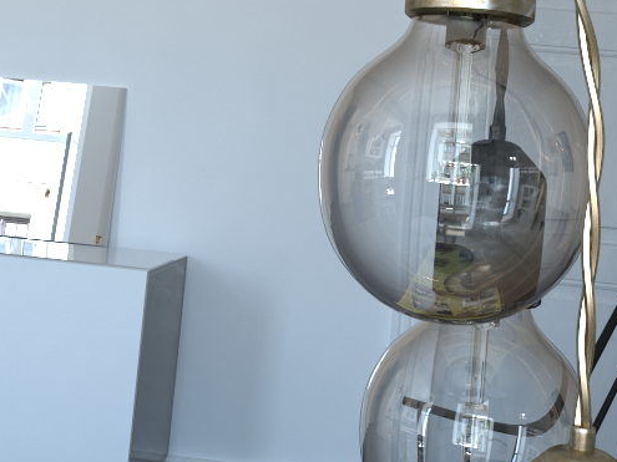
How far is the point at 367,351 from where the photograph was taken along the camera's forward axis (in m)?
3.47

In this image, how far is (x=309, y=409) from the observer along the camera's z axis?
11.5 feet

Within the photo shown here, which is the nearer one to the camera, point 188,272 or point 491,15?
point 491,15

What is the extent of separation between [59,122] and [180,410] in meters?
0.98

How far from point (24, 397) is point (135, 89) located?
1038 millimetres

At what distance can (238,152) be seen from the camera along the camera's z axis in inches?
137

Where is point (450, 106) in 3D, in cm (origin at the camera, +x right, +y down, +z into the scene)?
(3, -3, 27)

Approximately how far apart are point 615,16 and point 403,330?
3.87 ft

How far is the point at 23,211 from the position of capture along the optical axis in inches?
138

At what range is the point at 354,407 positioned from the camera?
3482mm

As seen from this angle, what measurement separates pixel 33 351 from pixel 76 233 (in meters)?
0.59

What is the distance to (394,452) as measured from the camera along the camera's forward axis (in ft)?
1.14

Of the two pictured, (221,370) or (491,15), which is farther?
(221,370)

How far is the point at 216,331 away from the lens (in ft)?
11.5

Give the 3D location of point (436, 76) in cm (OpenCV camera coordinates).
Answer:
(3, -4, 27)

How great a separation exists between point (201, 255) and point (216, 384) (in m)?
0.40

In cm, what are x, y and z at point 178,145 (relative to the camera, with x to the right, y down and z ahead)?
(-41, -27, 349)

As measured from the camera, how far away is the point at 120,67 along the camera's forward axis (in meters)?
3.49

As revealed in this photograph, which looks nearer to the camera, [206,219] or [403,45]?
[403,45]

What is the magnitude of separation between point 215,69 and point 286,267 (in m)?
0.66

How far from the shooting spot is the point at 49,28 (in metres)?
3.50
